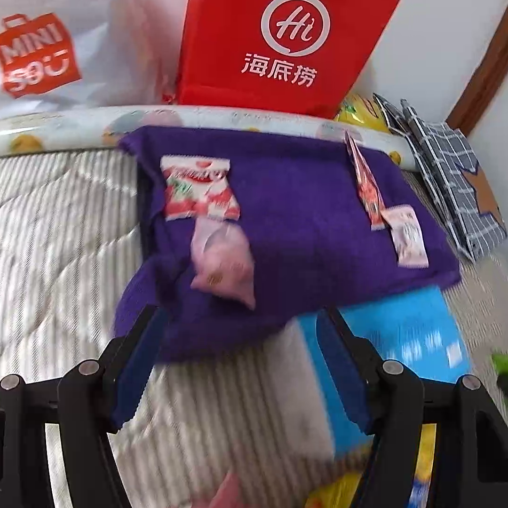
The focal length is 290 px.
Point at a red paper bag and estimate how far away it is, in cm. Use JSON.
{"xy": [287, 18], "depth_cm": 25.1}
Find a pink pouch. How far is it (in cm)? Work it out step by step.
Pixel: (225, 262)
Edges: (193, 263), (254, 262)
Apparent size = √((254 - 193)² + (263 - 262)²) = 61 px
Real size ≈ 4.4 cm
Distance = focal length × real size / apparent size = 290 × 4.4 / 61 = 20.9 cm
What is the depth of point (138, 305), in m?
0.157
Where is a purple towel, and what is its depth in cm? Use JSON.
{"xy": [306, 210], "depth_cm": 29.3}
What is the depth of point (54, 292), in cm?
18.1
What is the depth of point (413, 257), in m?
0.281
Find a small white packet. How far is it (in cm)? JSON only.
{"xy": [408, 233], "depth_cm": 28.5}
